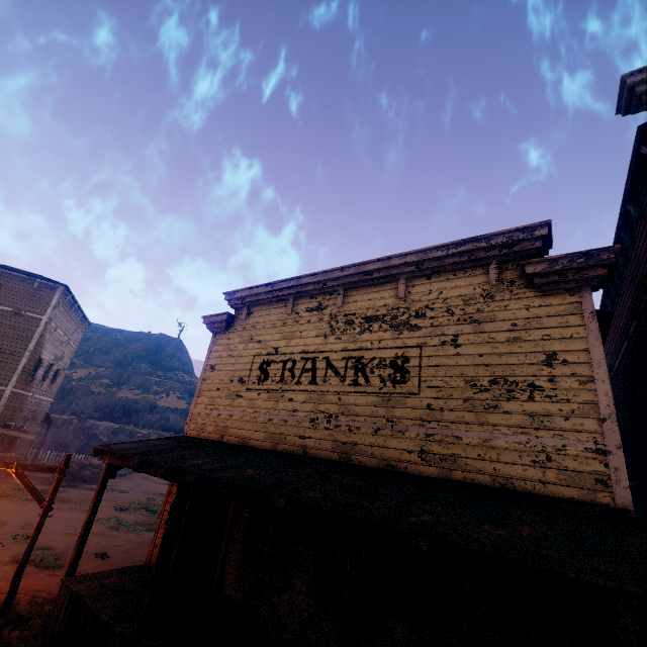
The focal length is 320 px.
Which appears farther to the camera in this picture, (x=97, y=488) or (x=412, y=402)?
(x=97, y=488)

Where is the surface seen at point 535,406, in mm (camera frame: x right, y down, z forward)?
(3465, 1365, 5293)

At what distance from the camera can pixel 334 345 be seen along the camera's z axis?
8.06 m

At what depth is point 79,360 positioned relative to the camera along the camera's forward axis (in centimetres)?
4875

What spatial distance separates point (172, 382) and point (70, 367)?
1342cm

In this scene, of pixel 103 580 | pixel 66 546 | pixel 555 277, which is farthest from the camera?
pixel 66 546

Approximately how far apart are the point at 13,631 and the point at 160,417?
117 feet

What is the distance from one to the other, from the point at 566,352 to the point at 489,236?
261 centimetres

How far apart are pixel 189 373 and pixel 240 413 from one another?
2227 inches

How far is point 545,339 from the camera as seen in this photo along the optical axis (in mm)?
5582

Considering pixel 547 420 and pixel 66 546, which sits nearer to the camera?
pixel 547 420

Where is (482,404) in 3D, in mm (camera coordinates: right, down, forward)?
(2817, 1440, 5723)

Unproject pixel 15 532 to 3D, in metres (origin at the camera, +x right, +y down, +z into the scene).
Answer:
(-11.48, 7.78, 12.06)

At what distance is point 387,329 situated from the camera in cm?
738

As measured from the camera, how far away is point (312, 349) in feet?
27.5

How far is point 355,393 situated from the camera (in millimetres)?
7188

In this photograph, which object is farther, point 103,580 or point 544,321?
point 103,580

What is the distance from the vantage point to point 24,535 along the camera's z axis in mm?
11859

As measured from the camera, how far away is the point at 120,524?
14836 mm

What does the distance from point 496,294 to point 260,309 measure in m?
6.63

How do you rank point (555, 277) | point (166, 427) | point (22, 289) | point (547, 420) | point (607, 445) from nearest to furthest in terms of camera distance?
1. point (607, 445)
2. point (547, 420)
3. point (555, 277)
4. point (22, 289)
5. point (166, 427)

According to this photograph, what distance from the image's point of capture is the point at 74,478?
22.3m

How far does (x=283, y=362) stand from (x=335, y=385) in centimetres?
186
